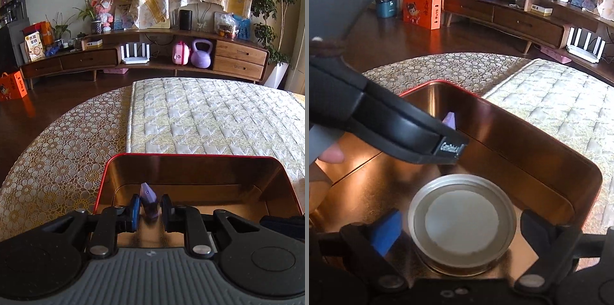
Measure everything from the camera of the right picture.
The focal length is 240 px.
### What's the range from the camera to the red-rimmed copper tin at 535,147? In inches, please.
Approx. 8 in.

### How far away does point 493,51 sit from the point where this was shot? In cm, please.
Approx. 165 cm.

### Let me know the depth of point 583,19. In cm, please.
Approx. 130 cm.

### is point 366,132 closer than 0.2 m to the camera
Yep.

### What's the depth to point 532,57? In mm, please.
Approx. 1656 mm.

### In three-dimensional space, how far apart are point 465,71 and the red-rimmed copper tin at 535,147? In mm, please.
Approx. 243 mm.

